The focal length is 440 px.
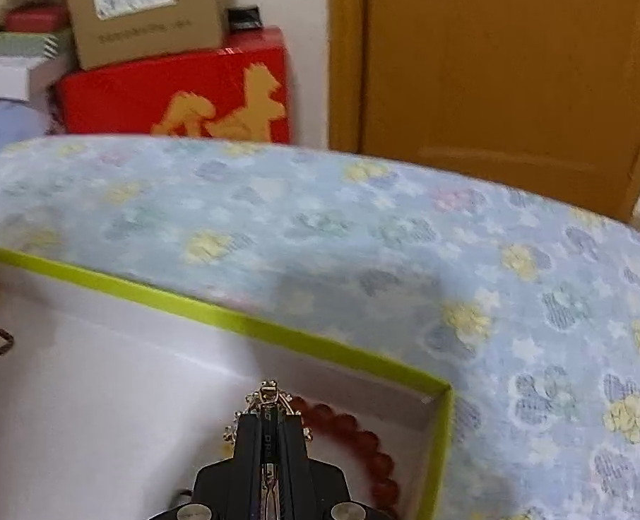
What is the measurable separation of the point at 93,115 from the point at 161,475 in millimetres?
704

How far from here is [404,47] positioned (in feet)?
2.506

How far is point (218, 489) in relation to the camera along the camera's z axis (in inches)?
3.16

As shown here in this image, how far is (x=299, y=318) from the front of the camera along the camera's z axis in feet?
0.625

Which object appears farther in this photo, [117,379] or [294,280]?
[294,280]

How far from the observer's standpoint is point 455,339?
0.604 ft

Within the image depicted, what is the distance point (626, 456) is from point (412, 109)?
821 millimetres

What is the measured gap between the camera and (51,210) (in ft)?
0.840

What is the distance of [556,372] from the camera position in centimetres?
17.1

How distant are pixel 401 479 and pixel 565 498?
70 millimetres

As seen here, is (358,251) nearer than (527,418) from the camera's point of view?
No

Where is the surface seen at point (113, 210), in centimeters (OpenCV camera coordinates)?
(-12.9, -3.4, 25.2)

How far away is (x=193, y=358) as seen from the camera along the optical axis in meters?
0.165

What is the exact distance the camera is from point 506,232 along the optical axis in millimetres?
244

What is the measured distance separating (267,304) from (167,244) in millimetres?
73

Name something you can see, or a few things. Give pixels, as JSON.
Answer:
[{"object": "gold brooch", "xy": [265, 403]}]

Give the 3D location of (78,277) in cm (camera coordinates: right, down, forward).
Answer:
(-10.3, 0.5, 16.5)

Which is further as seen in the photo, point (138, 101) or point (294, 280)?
point (138, 101)
